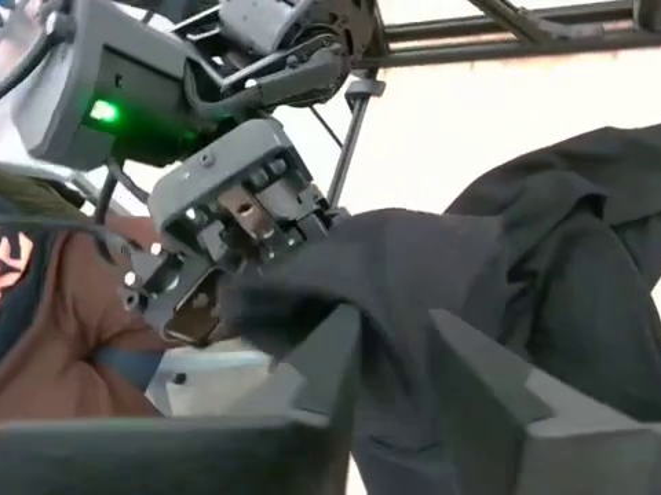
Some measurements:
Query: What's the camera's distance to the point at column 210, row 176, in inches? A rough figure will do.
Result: 6 in
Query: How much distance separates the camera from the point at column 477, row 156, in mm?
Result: 540 mm
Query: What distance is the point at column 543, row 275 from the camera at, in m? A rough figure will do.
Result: 0.39 m
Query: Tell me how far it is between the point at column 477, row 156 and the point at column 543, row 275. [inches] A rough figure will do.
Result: 8 in
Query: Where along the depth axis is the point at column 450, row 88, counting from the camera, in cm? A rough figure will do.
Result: 61 cm
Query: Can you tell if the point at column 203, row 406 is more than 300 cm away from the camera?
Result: nope
